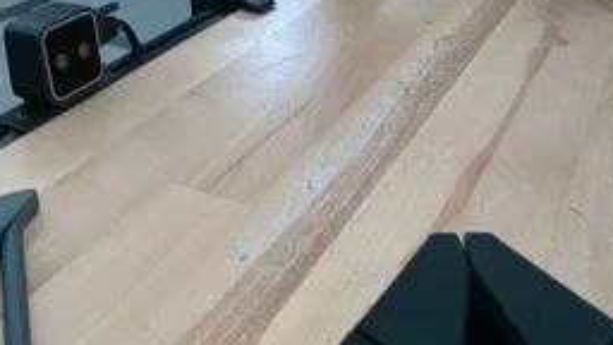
Report the depth difference of the point at (595, 41) with respect to the point at (585, 161). Report lengths in cm. Round it. approx. 15 cm
How far into the scene is the point at (295, 216), counting from the camera (cm)? Round it. approx. 39 cm
Let me know the depth of the point at (518, 29). Report lengths in cm. Round it. approx. 60 cm
Compare the point at (575, 322) with the point at (353, 166): which one is closer to the camera? the point at (575, 322)
what depth is the point at (290, 197) at
Report lengths in cm. Round it. approx. 40 cm
